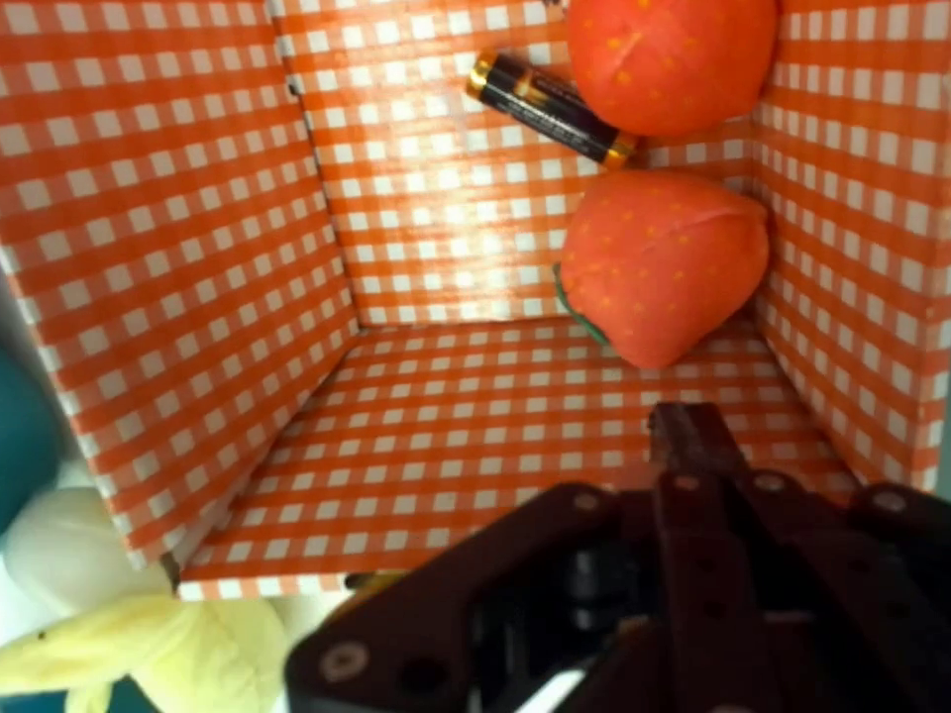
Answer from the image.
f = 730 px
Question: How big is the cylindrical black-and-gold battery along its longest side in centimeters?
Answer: 5.2 cm

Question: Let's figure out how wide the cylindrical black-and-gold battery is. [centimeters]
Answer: 1.5 cm

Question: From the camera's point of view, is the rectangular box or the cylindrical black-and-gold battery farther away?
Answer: the cylindrical black-and-gold battery

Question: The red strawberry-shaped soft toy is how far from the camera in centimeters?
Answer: 19.1 cm

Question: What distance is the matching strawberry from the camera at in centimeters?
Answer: 17.7 cm

